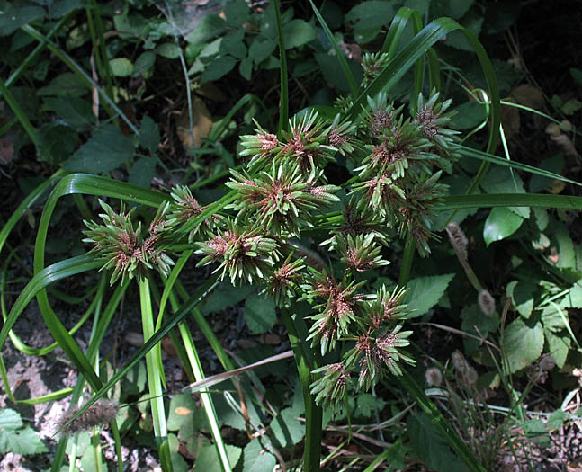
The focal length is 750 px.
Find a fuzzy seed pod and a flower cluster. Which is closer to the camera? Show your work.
Fuzzy seed pod: at (88, 417), depth ≈ 43.4 cm
Flower cluster: at (129, 243), depth ≈ 34.4 cm
Compare the depths: 34.4 < 43.4
Closer to the camera: flower cluster
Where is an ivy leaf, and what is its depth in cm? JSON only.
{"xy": [523, 343], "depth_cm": 54.1}
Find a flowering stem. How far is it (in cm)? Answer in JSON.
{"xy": [407, 261], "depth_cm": 43.7}
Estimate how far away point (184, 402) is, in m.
0.536
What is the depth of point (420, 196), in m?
0.351
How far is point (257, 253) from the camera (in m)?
0.338
